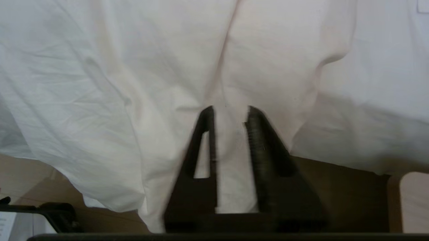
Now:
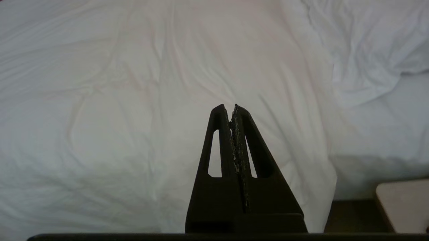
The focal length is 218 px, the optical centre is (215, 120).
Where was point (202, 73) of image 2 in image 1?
out of view
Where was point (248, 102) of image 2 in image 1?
out of view
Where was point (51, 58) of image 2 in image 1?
out of view
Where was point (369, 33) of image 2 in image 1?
out of view
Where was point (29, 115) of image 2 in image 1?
out of view
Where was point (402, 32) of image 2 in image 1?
out of view
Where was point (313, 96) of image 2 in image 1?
out of view
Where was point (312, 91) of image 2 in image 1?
out of view
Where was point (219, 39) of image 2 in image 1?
out of view
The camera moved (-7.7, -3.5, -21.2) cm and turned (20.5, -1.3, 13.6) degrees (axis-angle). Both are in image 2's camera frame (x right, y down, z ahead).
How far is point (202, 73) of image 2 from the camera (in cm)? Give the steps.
Match in image 1: out of view, so can't triangulate
Depth ≈ 46.3 cm
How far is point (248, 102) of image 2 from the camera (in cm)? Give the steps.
Match in image 1: out of view, so can't triangulate
Depth ≈ 40.1 cm
